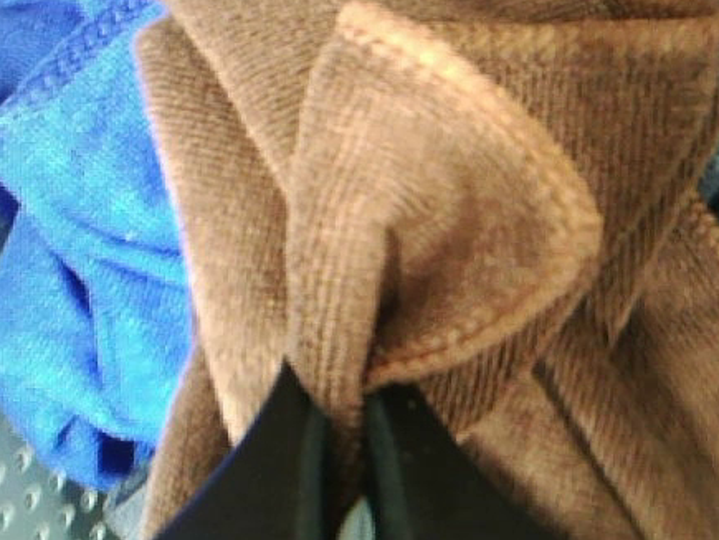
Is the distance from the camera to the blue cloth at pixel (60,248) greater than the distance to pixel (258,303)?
Yep
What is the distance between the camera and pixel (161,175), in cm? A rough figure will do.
Around 17 cm
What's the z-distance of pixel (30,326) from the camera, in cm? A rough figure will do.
Around 19 cm
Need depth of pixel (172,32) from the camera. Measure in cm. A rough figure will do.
Around 13 cm
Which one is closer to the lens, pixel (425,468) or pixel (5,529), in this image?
Pixel (425,468)
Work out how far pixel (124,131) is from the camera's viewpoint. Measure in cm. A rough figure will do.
Around 17 cm
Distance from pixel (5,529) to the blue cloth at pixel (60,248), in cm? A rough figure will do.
Around 7 cm
